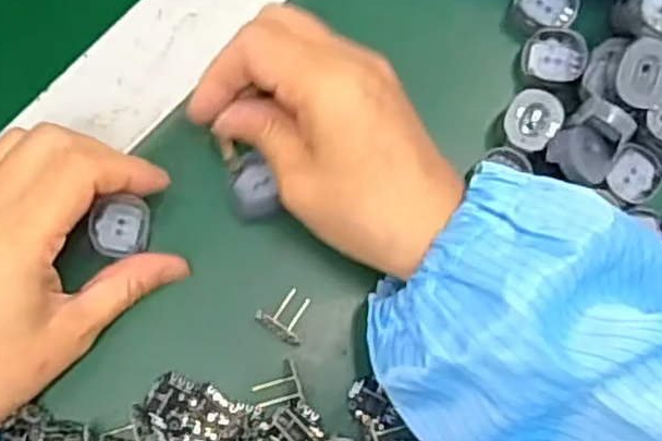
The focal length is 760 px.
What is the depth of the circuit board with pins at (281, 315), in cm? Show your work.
Edges: (257, 311), (299, 345)
Actual size ≈ 2.4 cm
Apparent size = √((299 − 257)² + (345 − 311)²) = 54 px
Distance from the camera = focal length × actual size ÷ apparent size = 760 × 2.4 ÷ 54 = 33.8 cm
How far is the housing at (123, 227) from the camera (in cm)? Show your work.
Edges: (118, 195), (118, 260)
Actual size ≈ 2.9 cm
Apparent size = 260 − 195 = 65 px
Distance from the camera = focal length × actual size ÷ apparent size = 760 × 2.9 ÷ 65 = 33.9 cm
